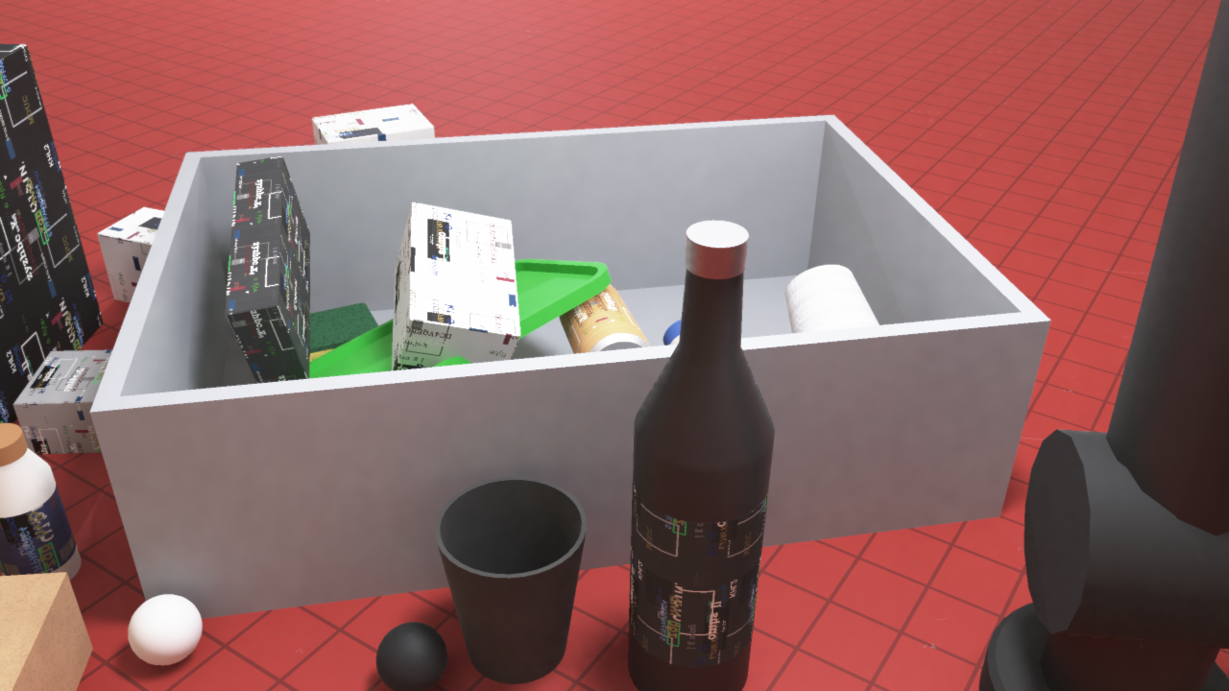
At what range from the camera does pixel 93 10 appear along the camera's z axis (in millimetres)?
1974

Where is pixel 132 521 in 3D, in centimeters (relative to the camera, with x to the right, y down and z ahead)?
(-29.5, 10.8, 66.2)

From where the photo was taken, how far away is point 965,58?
178.8cm

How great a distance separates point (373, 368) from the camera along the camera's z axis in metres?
0.827

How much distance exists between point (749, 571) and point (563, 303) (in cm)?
28.4

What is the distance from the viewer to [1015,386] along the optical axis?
74.3 centimetres

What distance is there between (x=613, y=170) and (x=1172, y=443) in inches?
24.07

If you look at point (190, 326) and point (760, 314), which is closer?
point (190, 326)

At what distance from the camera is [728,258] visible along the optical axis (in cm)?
51.7

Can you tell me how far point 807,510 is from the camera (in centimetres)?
76.7

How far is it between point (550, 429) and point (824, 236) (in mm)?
483

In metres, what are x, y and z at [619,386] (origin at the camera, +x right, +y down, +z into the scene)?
(0.003, 0.026, 0.679)

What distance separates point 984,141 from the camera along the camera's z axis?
146.5cm

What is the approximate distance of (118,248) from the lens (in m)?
1.031

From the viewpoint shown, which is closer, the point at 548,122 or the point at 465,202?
the point at 465,202

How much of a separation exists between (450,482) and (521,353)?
307mm

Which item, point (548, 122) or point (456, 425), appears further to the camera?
point (548, 122)

